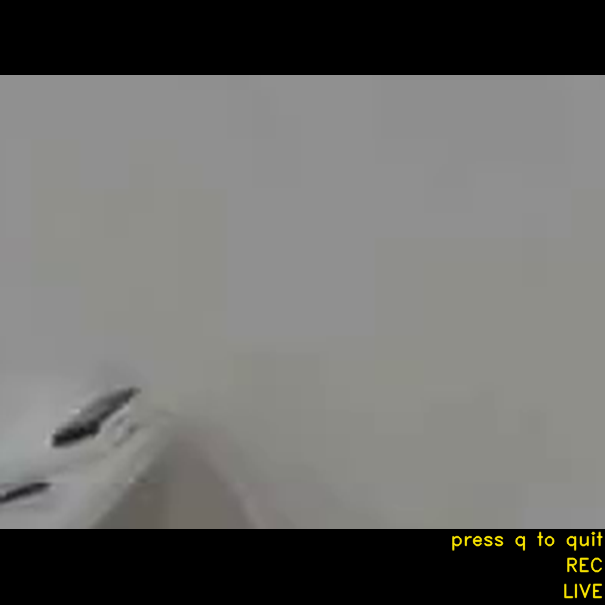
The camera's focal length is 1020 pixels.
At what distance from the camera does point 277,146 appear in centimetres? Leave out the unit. 67.5
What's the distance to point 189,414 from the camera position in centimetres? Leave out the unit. 72.9
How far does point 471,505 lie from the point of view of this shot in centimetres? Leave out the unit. 69.9
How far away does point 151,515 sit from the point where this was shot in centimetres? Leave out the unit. 75.2
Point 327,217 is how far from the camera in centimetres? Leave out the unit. 67.7
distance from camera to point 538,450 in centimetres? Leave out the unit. 68.0
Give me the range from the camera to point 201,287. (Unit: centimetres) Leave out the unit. 70.8
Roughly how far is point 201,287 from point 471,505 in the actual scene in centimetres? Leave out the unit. 24.2
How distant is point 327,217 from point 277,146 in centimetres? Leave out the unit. 5.6
